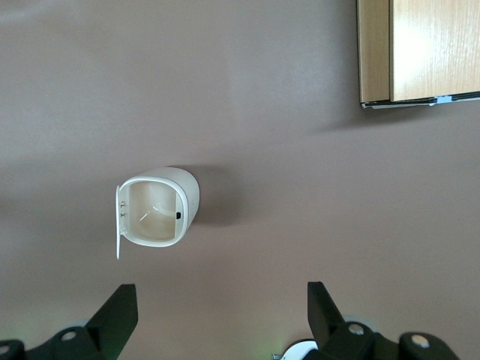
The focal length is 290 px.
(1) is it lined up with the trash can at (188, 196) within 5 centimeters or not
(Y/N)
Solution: N
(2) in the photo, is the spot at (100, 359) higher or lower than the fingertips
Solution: Lower.
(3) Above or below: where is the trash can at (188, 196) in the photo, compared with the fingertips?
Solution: Above.
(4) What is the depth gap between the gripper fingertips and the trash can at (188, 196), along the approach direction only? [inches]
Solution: 14.8 inches forward.
